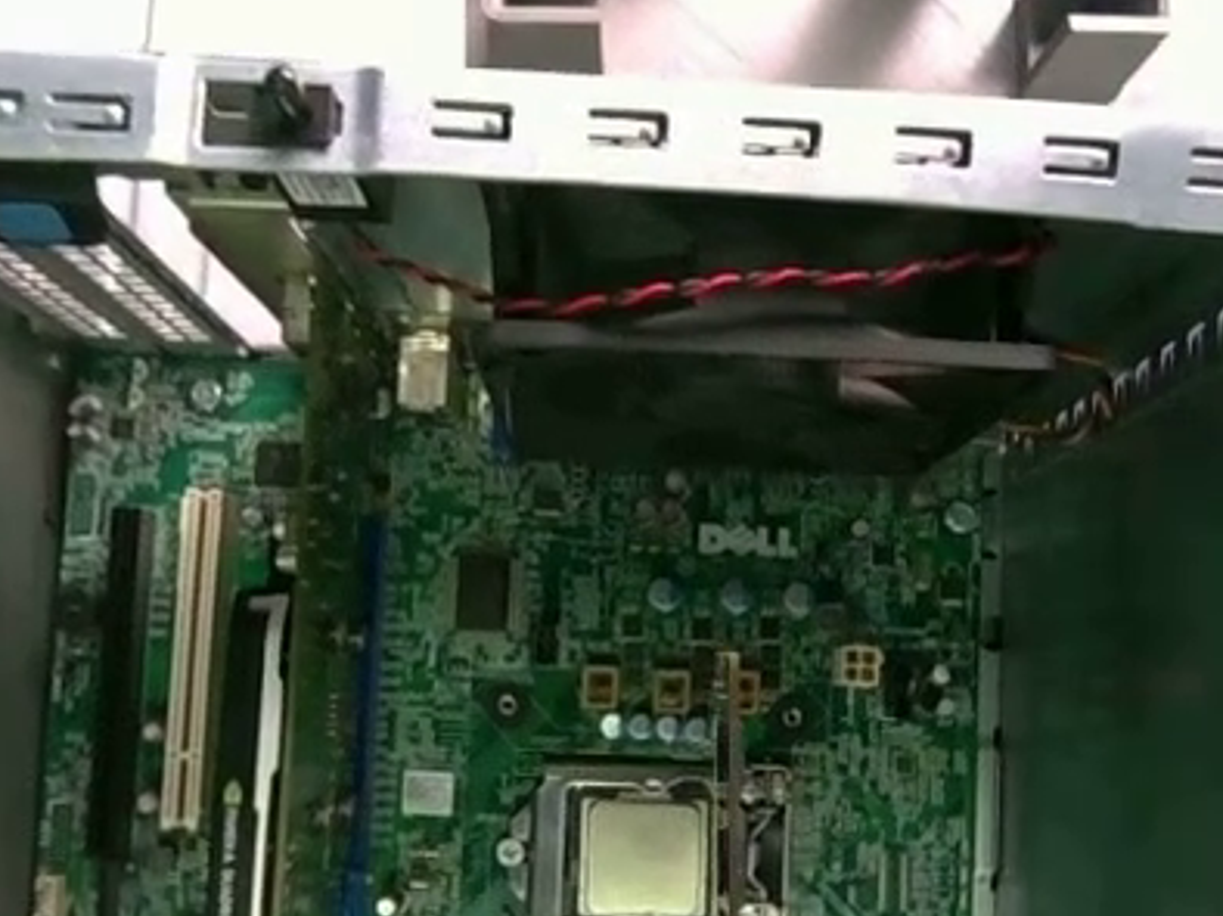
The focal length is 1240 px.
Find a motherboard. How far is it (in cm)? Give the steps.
Pixel: (395, 697)
Endpoints: (45, 799), (981, 849)
Span in pixels = √((981 − 45)² + (849 − 799)²) = 937 px
Real span ≈ 24.5 cm
Distance = focal length × real span / span in pixels = 1240 × 24.5 / 937 = 32.4 cm
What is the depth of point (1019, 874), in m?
0.32
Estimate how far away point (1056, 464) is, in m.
0.30
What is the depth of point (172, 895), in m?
0.32
